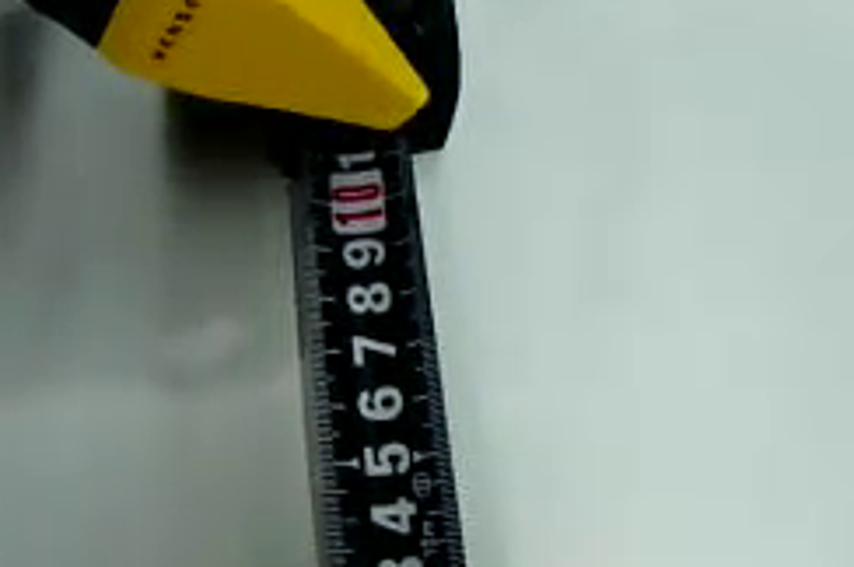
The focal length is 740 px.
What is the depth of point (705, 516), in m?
0.130
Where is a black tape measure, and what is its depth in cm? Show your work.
Pixel: (390, 530)
Endpoints: (311, 464), (446, 446)
Apparent size = √((446 − 311)² + (464 − 446)²) = 136 px
Actual size ≈ 2.2 cm
Distance = focal length × actual size / apparent size = 740 × 2.2 / 136 = 12.0 cm
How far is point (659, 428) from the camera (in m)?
0.136
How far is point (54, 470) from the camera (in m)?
0.139
